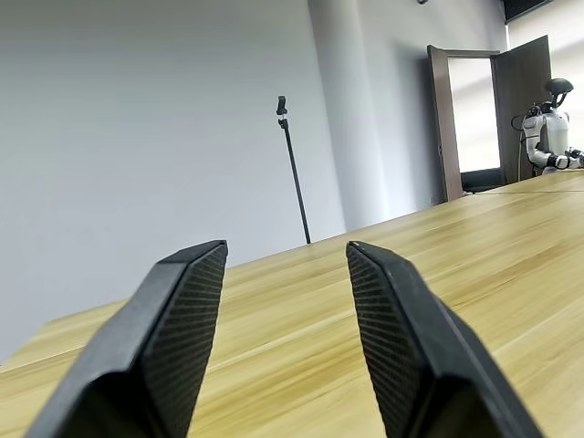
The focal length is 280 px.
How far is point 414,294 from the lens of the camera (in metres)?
0.065

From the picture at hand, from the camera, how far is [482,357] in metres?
0.056

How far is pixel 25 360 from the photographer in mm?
581

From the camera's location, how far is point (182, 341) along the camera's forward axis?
2.47 inches

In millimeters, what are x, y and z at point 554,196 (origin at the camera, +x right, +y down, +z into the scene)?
(929, -135, 979)

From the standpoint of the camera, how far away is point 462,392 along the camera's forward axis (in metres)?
0.052

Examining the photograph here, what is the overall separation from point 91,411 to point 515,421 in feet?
0.225

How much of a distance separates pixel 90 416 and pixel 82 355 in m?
0.011

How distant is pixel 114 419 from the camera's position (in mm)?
45

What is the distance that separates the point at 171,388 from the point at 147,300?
1.9 cm

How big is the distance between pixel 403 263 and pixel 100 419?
70 mm

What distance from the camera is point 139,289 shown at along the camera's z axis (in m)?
0.062

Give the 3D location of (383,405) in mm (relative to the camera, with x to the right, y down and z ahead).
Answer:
(25, 47, 76)

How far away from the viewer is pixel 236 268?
0.925m

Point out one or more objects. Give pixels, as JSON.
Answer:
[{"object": "tripod pole", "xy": [294, 164]}]
